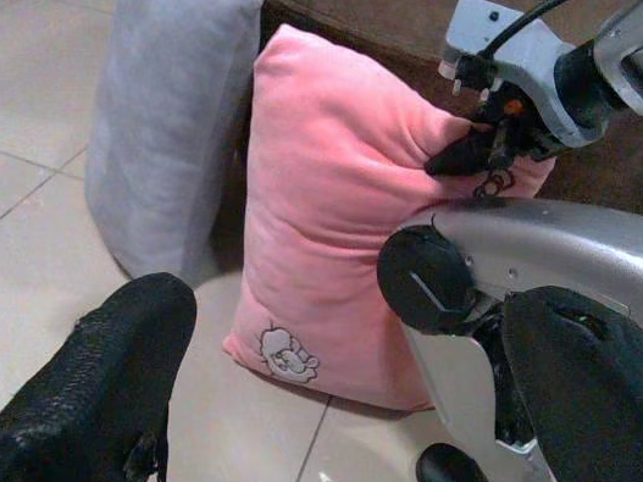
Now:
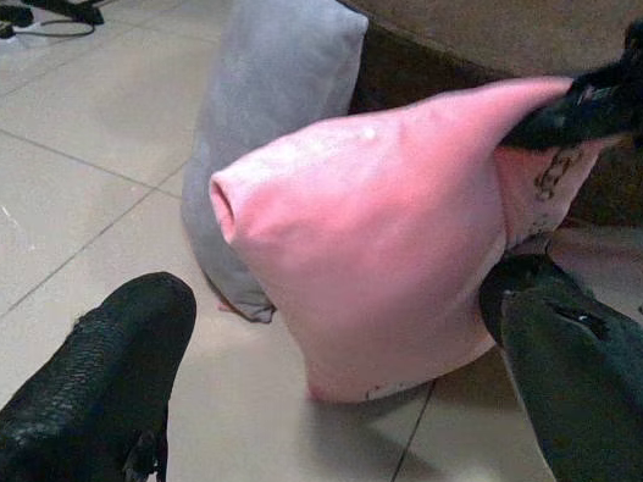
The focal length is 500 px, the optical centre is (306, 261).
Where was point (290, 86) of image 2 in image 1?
[189, 61]
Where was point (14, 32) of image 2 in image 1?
out of view
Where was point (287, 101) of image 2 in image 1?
[186, 77]
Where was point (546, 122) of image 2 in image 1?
moved
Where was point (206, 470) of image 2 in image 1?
hidden
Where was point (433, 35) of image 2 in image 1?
[329, 12]
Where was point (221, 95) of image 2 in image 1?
[118, 71]
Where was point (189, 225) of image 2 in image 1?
[94, 207]
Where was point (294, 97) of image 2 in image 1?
[193, 72]
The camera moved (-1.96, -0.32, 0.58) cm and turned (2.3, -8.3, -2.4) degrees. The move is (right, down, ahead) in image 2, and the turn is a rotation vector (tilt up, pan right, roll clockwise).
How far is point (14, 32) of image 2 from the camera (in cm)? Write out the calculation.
Same point in image 1: out of view, so can't triangulate
Depth ≈ 130.5 cm
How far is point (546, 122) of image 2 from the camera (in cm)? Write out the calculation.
Same point in image 1: it moved, so can't triangulate
Depth ≈ 27.3 cm
